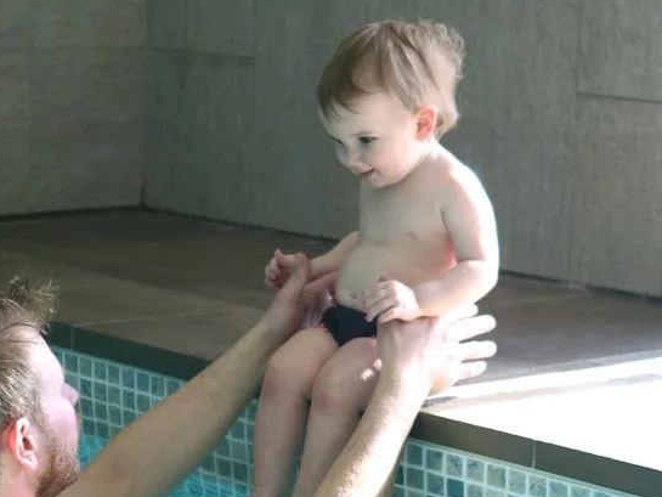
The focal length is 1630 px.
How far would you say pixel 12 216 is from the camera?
23.8ft

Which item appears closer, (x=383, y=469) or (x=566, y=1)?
(x=383, y=469)

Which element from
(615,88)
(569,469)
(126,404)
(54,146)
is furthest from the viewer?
(54,146)

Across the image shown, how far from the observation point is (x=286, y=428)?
12.8ft

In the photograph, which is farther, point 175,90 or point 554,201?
point 175,90

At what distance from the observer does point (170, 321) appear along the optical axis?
4949 millimetres

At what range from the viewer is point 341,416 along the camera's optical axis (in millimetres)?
3762

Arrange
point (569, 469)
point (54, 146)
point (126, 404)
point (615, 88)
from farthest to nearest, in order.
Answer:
1. point (54, 146)
2. point (615, 88)
3. point (126, 404)
4. point (569, 469)

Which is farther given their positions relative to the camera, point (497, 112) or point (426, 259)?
point (497, 112)

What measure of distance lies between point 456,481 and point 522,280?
2.30 m

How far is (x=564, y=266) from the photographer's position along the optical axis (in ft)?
19.5

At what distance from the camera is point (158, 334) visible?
186 inches

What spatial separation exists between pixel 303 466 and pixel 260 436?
173 mm

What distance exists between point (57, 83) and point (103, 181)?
0.51 metres

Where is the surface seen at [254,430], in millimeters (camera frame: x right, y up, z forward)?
(-187, -445, 3984)

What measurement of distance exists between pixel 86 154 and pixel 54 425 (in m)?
4.84

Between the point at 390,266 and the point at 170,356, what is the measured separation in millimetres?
858

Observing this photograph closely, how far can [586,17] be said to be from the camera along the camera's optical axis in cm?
576

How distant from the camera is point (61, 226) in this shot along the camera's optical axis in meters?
7.00

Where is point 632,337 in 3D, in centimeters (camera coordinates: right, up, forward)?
(92, -27, 496)

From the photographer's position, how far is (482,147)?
616 cm

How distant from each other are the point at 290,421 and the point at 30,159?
376cm

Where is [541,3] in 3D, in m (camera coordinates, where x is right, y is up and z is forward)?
(0.76, 0.89, 5.90)
